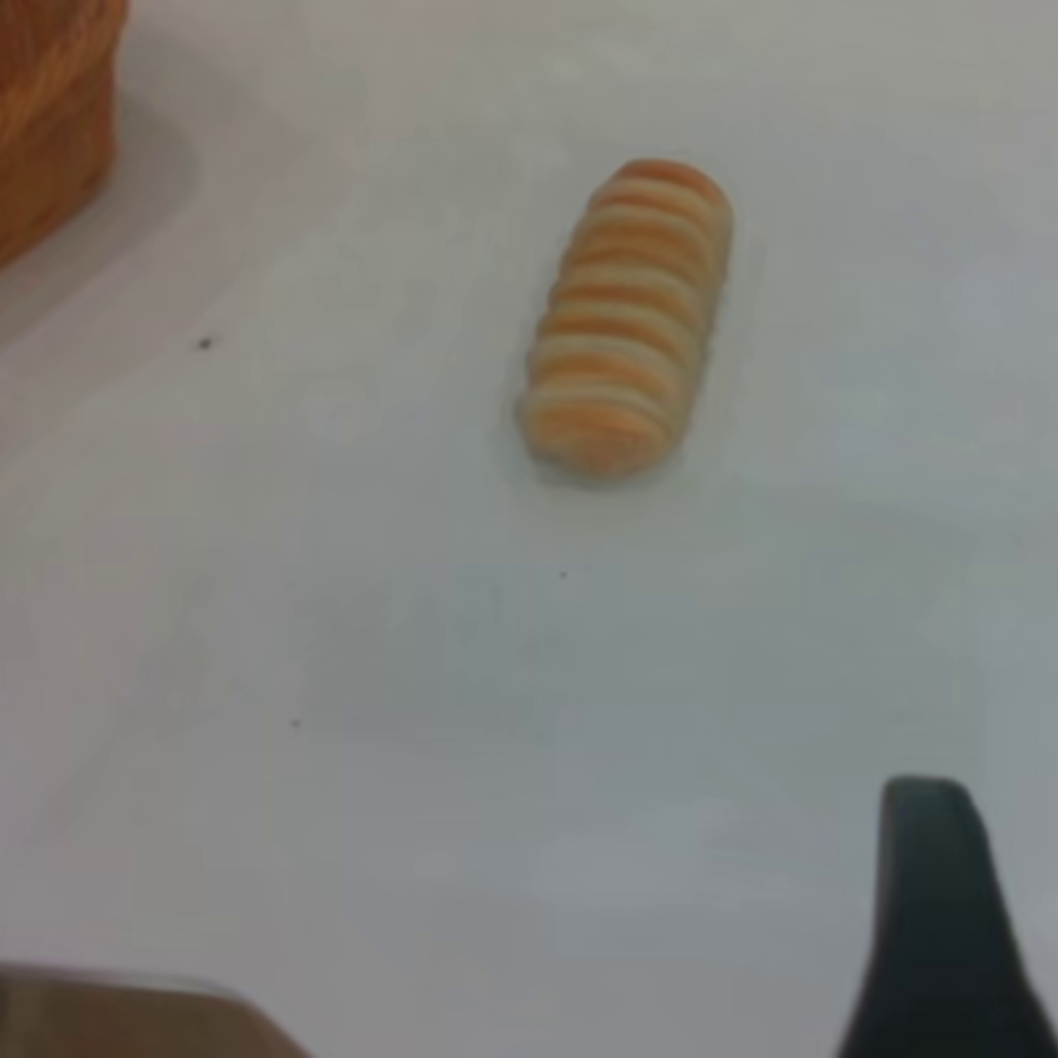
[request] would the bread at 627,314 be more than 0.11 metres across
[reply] No.
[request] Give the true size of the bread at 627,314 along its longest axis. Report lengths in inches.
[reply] I'd put the bread at 627,314 at 5.2 inches.
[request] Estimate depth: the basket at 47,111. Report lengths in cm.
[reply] Maybe 47.8 centimetres.
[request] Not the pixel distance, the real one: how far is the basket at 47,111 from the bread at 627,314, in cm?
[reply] Best guess: 21.5 centimetres.
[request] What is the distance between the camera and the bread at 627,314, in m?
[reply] Around 0.493 metres.
